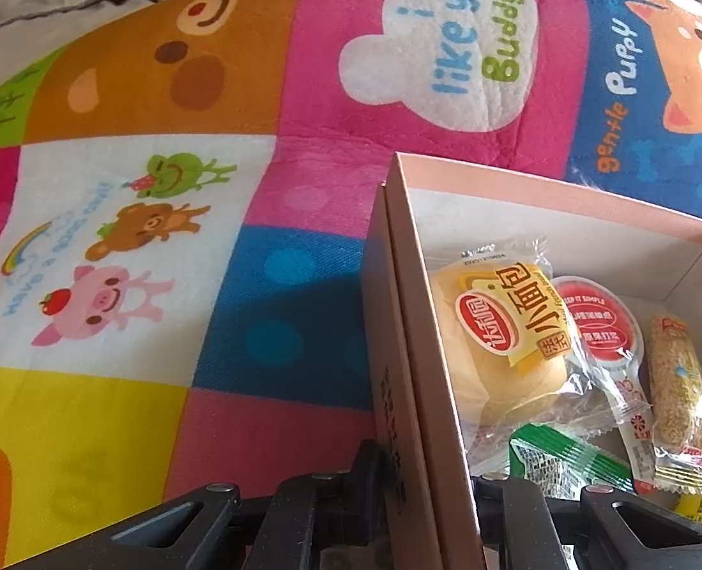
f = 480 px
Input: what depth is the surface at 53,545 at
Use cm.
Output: 12.2 centimetres
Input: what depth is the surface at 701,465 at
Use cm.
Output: 14.0 centimetres
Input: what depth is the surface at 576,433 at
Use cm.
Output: 15.4 centimetres
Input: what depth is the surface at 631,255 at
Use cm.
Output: 21.7 centimetres
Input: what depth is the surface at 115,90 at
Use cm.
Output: 28.0 centimetres
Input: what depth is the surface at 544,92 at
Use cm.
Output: 28.8 centimetres
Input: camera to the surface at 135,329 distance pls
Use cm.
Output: 19.1 centimetres
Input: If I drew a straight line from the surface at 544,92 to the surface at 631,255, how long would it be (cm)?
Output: 13.8 centimetres
